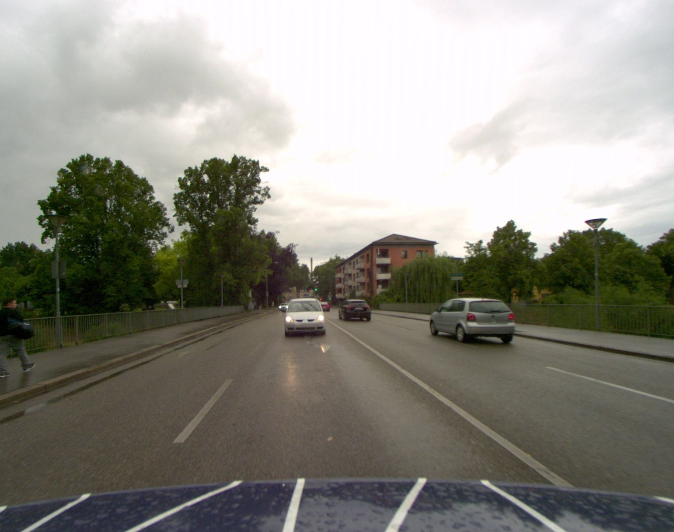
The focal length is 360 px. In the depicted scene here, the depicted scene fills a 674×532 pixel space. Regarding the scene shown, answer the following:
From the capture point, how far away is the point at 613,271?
61.9m

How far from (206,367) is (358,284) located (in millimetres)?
71825

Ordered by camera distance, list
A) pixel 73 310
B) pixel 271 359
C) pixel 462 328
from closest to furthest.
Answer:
pixel 271 359 < pixel 462 328 < pixel 73 310

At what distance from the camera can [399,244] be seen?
66.6m

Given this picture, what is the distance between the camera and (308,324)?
14.7m

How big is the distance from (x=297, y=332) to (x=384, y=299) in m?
38.5

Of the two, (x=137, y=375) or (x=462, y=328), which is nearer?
(x=137, y=375)

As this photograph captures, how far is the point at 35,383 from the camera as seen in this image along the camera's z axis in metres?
6.32

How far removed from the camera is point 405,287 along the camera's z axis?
2046 inches

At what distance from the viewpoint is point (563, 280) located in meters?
58.3

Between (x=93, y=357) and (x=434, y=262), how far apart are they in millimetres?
45252

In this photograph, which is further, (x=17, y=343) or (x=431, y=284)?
(x=431, y=284)

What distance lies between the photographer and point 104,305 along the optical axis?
4292cm

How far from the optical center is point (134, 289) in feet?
136

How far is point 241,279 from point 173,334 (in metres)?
29.1

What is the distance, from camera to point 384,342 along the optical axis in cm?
1224

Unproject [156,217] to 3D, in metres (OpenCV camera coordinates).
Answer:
(-23.93, -6.37, 45.73)

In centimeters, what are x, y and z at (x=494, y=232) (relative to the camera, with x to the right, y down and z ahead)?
(2490, -517, 6168)

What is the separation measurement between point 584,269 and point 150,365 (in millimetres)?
63755

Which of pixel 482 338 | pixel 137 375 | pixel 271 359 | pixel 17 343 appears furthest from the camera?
pixel 482 338

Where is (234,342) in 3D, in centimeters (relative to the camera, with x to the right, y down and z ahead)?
(-406, 297, 1343)

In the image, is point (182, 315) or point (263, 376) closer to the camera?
point (263, 376)

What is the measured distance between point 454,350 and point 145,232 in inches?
1755
